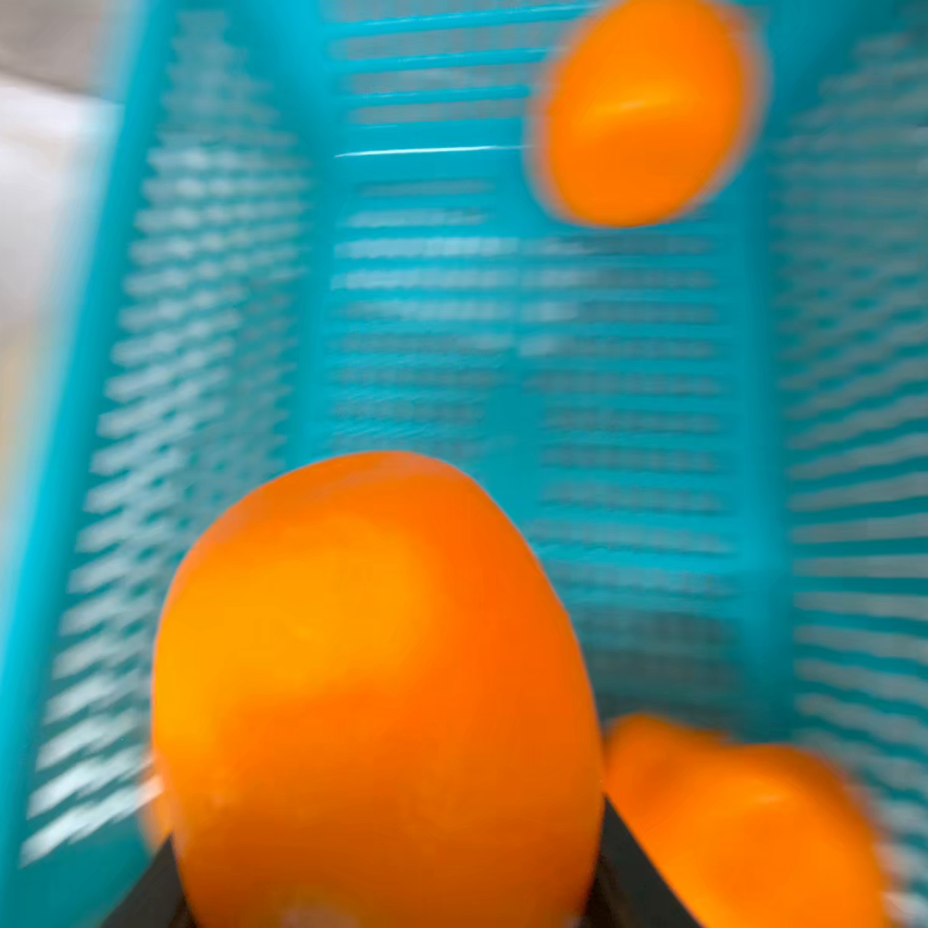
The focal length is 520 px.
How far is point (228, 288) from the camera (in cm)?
19.1
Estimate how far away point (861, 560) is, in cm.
16.8
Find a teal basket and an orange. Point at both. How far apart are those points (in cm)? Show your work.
Teal basket: at (792, 411), depth ≈ 20.3 cm
Orange: at (374, 726), depth ≈ 5.8 cm
Difference across the image ≈ 16.4 cm
Depth difference = 20.3 − 5.8 = 14.5 cm
Total distance = √(difference across the image² + depth difference²) = √(16.4² + 14.5²) = 21.9 cm
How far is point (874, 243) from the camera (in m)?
0.174
